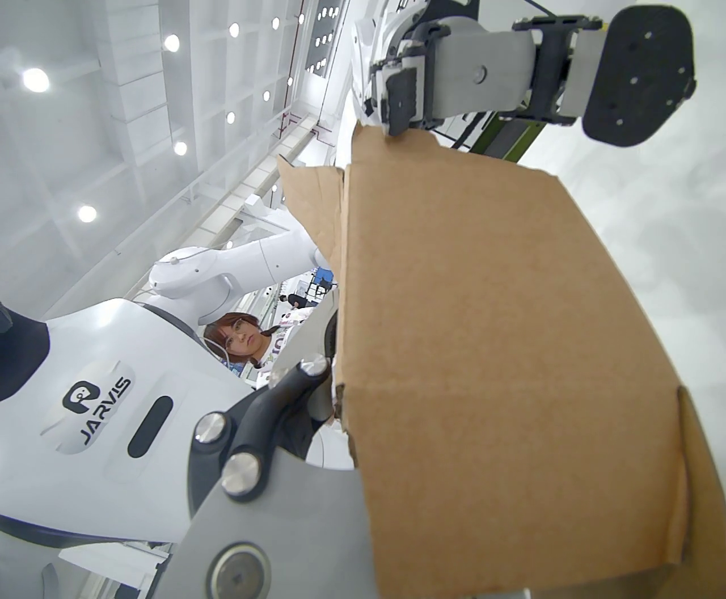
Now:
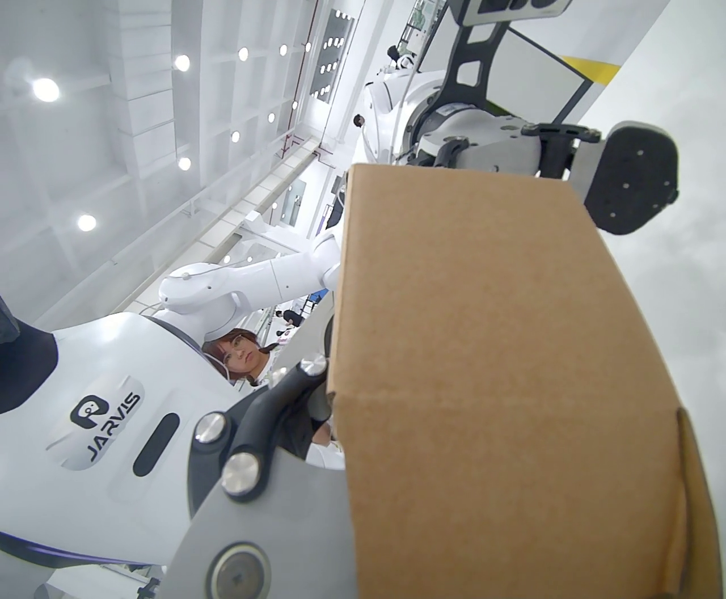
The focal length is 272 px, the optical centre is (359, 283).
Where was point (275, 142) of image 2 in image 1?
[272, 122]
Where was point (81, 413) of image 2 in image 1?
[73, 398]
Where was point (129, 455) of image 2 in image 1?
[123, 437]
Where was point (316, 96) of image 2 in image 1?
[312, 71]
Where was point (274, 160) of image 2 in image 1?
[272, 141]
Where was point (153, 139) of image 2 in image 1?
[147, 124]
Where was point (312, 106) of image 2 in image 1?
[308, 82]
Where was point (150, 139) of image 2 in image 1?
[144, 125]
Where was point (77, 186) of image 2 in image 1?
[75, 177]
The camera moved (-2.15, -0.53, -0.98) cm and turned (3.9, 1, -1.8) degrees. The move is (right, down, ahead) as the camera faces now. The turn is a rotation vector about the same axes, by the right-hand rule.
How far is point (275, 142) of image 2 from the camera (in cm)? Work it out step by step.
Same point in image 1: (272, 122)
Lens distortion: small
Without the rotation = (272, 122) rotated by (-3.9, -1, 1.8) degrees = (275, 143)
Shift in y = 143 - 142 = 1 px, too small to triangulate
Depth by eye ≈ 612.6 cm
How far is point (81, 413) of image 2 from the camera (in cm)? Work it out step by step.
Same point in image 1: (73, 398)
Lens distortion: too large to triangulate
Depth by eye ≈ 25.2 cm
